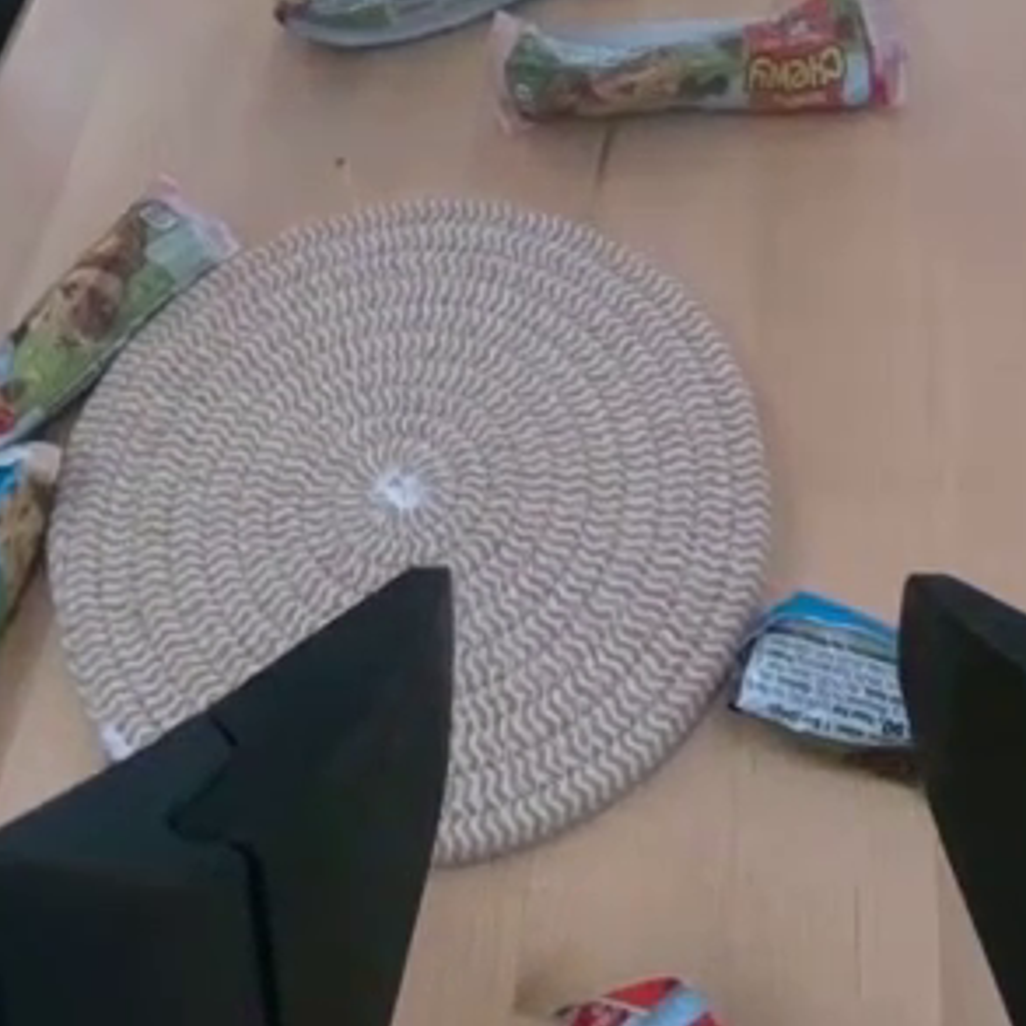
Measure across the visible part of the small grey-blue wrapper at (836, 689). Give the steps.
Physical size ~ 3.3 cm
Edge pixels: (813, 748), (867, 614)
Size in pixels = sqrt((867 - 813)**2 + (748 - 614)**2) = 144 px
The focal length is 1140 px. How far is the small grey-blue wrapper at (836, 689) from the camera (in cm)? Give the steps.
Depth = focal length * physical size / size in pixels = 1140 * 3.3 / 144 = 26.1 cm
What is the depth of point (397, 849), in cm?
8.5
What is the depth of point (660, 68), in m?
0.35
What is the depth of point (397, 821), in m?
0.08
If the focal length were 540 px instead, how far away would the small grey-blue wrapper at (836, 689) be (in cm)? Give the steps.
Depth = focal length * physical size / size in pixels = 540 * 3.3 / 144 = 12.4 cm
